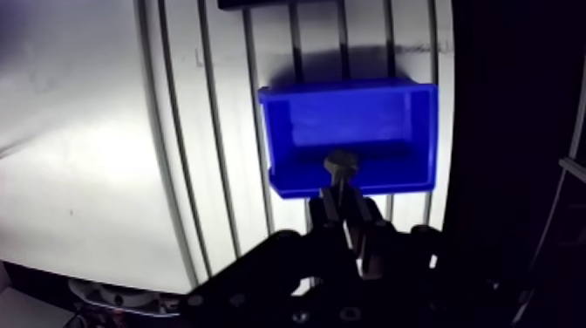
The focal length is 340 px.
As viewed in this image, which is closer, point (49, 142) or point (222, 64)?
point (222, 64)

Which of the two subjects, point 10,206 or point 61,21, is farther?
point 10,206

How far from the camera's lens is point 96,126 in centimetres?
39.4

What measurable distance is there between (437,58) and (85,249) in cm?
58.2

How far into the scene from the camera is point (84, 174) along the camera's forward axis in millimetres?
425

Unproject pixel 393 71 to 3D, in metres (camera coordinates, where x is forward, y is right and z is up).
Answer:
(0.340, 0.124, 0.104)

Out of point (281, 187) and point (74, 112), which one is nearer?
point (281, 187)

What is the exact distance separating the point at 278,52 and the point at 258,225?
8.47 inches

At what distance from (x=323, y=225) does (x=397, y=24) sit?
27.1 cm

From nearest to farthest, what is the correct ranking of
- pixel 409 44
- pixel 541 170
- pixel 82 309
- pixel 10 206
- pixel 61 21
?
pixel 409 44 → pixel 61 21 → pixel 10 206 → pixel 541 170 → pixel 82 309

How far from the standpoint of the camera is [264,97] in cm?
30.2

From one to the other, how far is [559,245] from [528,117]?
0.864 metres

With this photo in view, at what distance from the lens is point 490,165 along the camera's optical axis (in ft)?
4.183

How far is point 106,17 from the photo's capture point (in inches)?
13.32

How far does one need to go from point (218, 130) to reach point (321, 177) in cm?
13.7

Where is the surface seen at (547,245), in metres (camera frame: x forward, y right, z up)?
(1.392, 1.491, -0.437)

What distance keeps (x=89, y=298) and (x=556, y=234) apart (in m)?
2.073

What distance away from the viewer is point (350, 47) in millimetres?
331

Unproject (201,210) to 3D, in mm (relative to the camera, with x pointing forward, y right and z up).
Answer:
(429, -104, -57)

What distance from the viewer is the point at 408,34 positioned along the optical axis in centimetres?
31.7

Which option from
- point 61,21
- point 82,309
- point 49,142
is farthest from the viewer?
point 82,309

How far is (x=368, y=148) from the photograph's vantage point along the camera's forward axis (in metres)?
0.368

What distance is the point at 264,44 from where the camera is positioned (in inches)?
13.46
